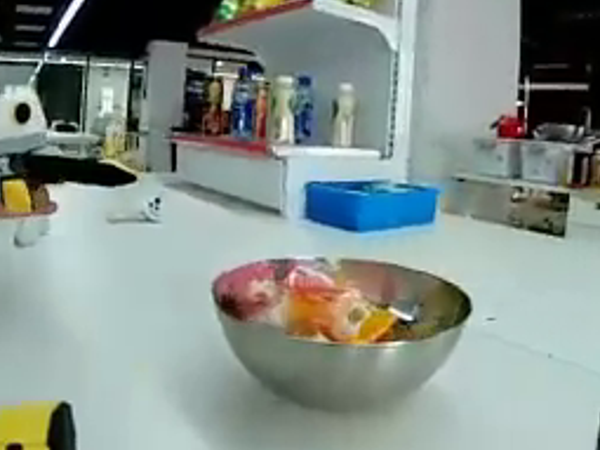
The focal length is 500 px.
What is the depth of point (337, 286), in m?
0.370
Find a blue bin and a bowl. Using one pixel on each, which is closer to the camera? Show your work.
Blue bin: pixel (361, 208), depth: about 104.4 cm
Bowl: pixel (325, 375), depth: about 29.4 cm
Depths: 29.4 < 104.4
Closer to the camera: bowl
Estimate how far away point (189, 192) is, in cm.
148.1
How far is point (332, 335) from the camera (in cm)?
35.2
